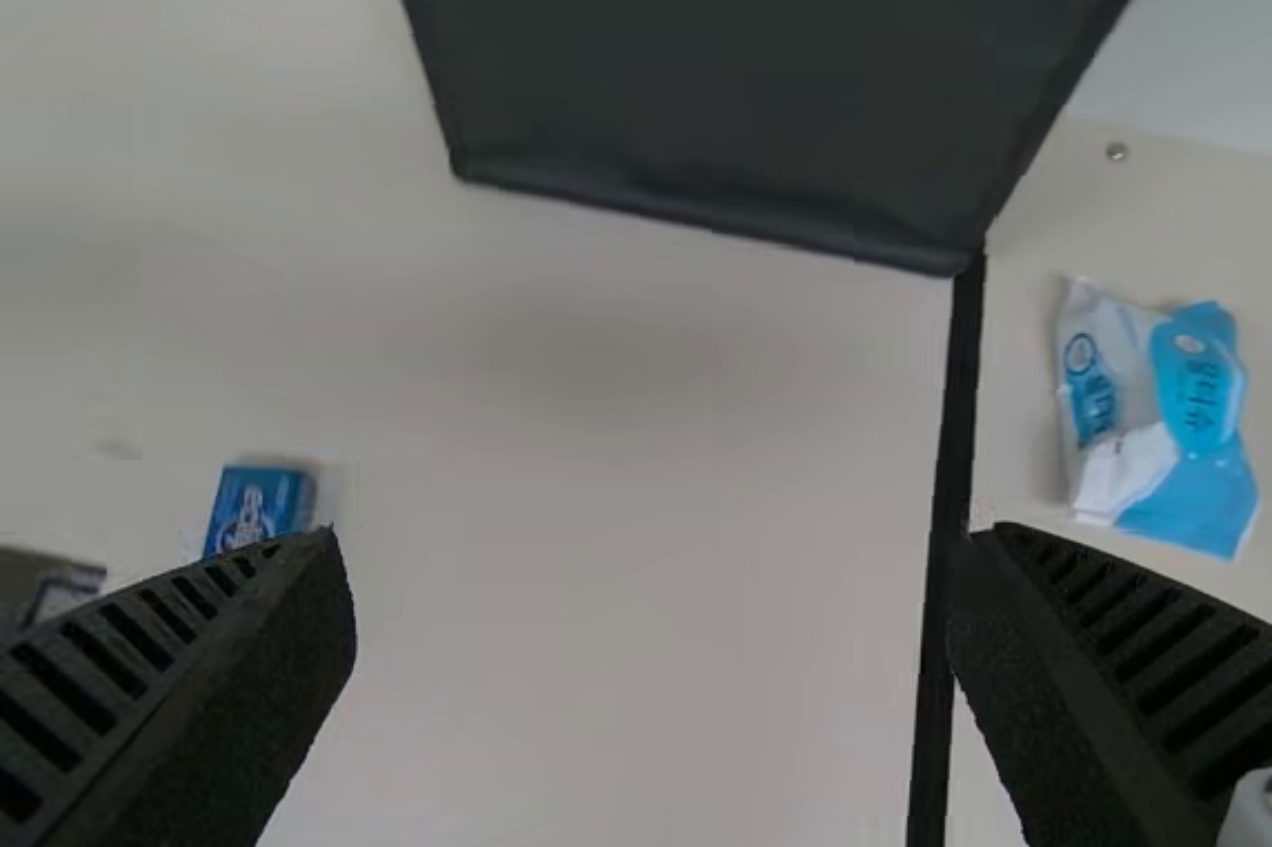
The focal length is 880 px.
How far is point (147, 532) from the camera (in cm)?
41.1
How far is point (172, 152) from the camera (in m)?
0.482
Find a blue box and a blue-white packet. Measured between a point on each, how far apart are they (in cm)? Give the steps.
Blue box: pixel (263, 501), depth ≈ 39.6 cm
Blue-white packet: pixel (1153, 383), depth ≈ 41.6 cm
Gap in the image plane ≈ 41.9 cm
Depth gap = 41.6 − 39.6 = 2.0 cm
Straight-line distance = √(gap in the image plane² + depth gap²) = √(41.9² + 2.0²) = 41.9 cm
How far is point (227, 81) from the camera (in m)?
0.501
